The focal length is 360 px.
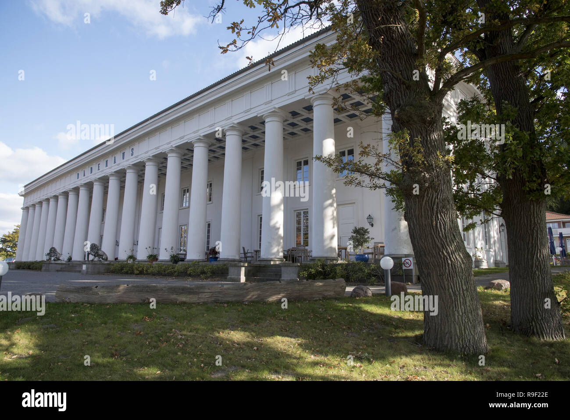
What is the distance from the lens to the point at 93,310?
22.5 feet

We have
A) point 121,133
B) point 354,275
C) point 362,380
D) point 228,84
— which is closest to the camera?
point 362,380

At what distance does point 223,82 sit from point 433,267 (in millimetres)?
16257

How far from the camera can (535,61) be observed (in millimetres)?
7305

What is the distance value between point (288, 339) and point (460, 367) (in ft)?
8.83

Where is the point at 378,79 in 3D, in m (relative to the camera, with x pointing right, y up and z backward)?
(1.94, 2.69, -7.52)

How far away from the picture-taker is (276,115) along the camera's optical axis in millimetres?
17062

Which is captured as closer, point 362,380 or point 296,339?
point 362,380

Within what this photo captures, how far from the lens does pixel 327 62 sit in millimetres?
5852

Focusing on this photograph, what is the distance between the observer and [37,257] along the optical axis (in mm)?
39812

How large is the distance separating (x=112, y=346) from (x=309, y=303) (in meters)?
4.34

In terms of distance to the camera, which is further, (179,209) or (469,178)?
(179,209)

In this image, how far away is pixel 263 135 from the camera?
21.9 metres

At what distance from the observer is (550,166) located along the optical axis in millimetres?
6559

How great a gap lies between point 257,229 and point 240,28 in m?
18.8

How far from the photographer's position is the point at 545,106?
730cm

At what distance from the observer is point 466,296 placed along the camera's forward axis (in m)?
5.87

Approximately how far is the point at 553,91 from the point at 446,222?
3.85 meters

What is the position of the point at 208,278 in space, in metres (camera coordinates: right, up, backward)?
(-3.50, -3.09, -16.53)

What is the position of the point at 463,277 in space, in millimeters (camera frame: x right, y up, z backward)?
(2899, -1088, -5898)

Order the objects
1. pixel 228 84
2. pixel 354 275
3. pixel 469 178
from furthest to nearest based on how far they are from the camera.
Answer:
pixel 228 84 > pixel 354 275 > pixel 469 178

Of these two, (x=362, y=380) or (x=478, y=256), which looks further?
(x=478, y=256)

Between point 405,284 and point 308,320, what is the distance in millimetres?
4027
